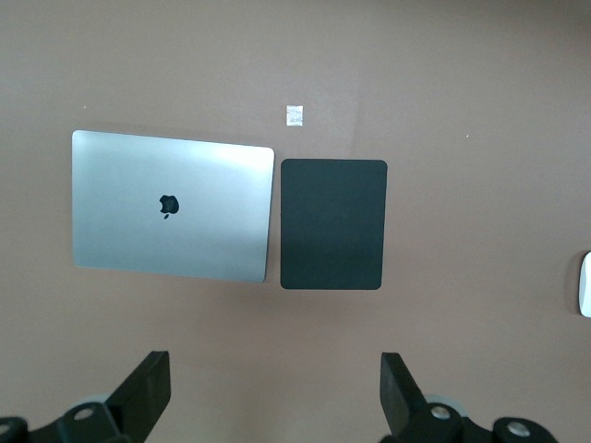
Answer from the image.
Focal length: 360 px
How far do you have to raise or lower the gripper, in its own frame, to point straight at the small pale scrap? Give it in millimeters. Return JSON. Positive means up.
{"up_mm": 200}
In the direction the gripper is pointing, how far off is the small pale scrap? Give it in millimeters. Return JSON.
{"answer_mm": 390}
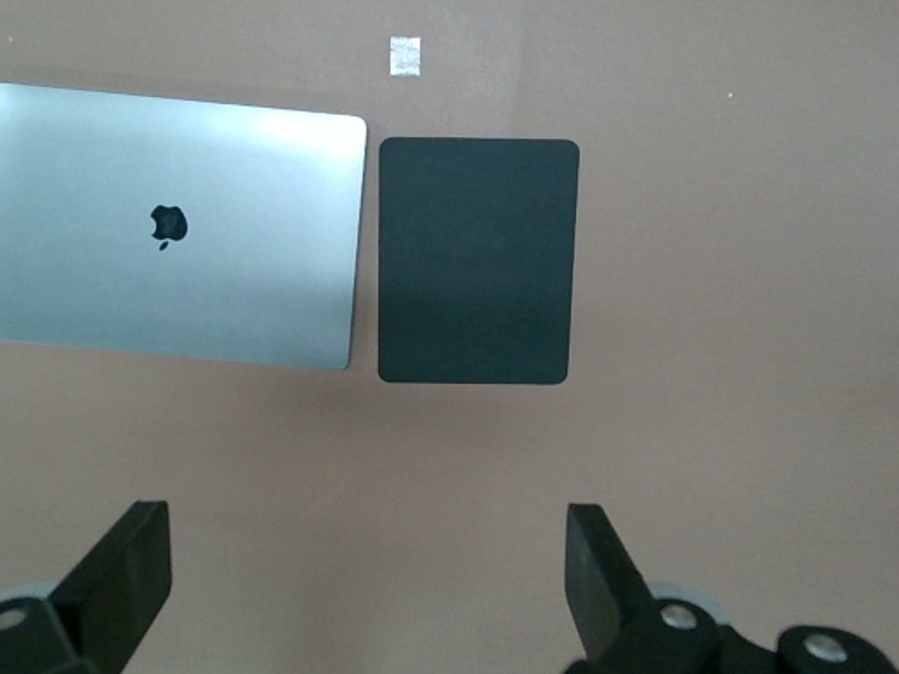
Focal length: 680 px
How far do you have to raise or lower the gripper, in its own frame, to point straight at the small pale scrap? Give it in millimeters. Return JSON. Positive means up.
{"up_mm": 201}
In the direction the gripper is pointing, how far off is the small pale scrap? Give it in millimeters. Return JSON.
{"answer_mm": 390}
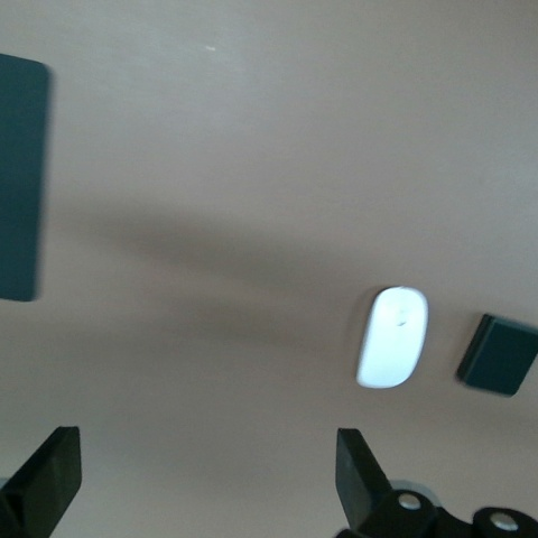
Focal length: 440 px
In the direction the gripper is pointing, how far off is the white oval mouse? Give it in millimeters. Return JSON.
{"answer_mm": 273}
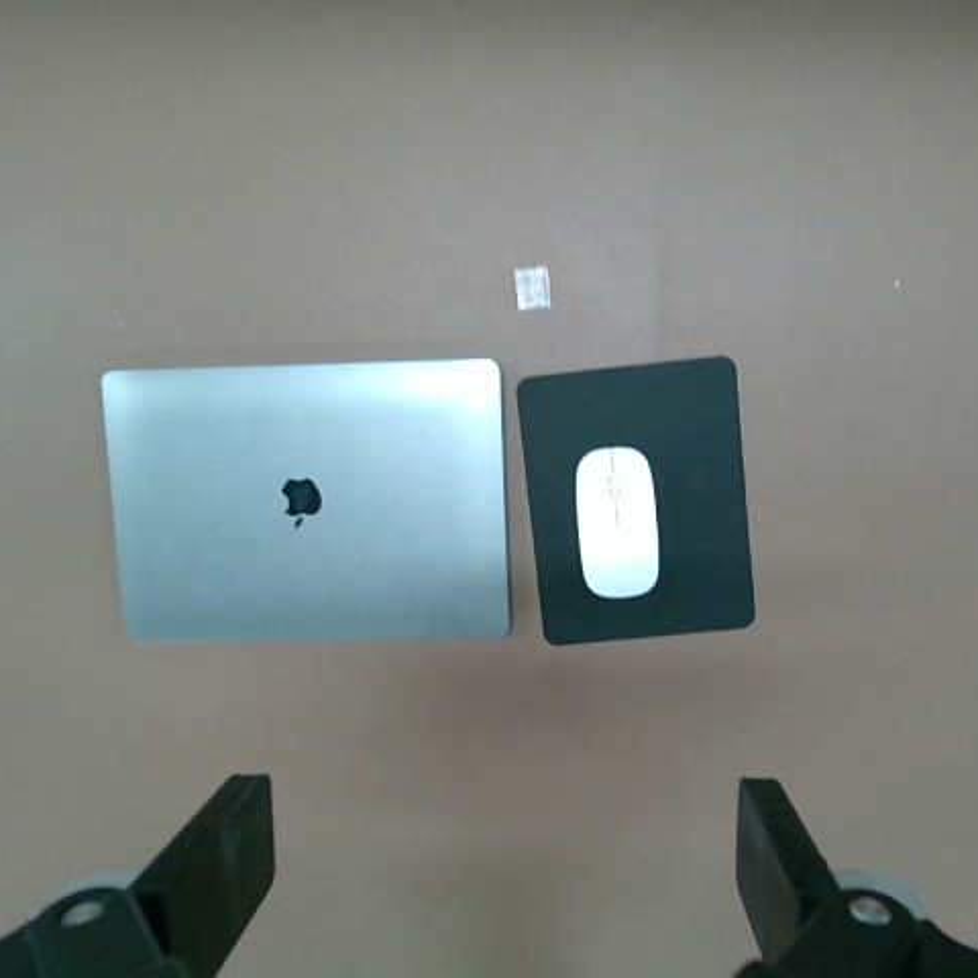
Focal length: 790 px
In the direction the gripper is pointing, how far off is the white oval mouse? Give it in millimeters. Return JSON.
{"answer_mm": 434}
